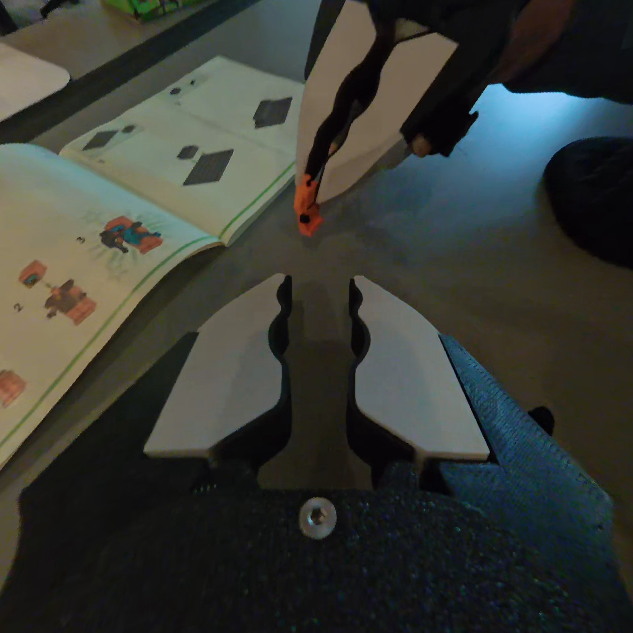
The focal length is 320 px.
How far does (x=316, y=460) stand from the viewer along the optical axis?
162mm

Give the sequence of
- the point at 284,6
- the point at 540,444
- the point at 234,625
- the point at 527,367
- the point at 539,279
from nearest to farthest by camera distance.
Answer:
the point at 234,625 < the point at 540,444 < the point at 527,367 < the point at 539,279 < the point at 284,6

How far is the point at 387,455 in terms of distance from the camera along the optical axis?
0.070m

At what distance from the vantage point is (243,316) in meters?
0.101

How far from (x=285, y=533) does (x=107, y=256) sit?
19.3 cm

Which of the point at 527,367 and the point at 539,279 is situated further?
the point at 539,279

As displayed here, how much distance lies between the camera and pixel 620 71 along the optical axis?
0.177 m

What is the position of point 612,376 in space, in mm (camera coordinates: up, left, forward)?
(-34, -170, 178)

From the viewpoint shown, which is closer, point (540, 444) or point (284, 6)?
point (540, 444)

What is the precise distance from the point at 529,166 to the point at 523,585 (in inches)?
12.10

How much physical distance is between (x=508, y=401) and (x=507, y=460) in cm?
1.6

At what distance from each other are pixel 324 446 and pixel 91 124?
13.36 inches

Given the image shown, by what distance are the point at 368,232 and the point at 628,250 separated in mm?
173

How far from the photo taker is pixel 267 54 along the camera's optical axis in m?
0.337

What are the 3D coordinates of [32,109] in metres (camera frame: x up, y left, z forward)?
(0.196, 0.267, 0.294)

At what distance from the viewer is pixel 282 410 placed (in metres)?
0.073

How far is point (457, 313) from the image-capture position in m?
0.197

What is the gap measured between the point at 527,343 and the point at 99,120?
39.2 cm

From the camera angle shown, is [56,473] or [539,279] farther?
[539,279]

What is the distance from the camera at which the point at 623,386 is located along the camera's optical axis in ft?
0.574

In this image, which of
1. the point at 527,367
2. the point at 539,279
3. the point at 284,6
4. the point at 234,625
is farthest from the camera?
the point at 284,6

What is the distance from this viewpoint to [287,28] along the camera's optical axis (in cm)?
36.6

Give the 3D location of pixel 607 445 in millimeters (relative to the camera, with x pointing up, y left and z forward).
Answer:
(-66, -150, 162)
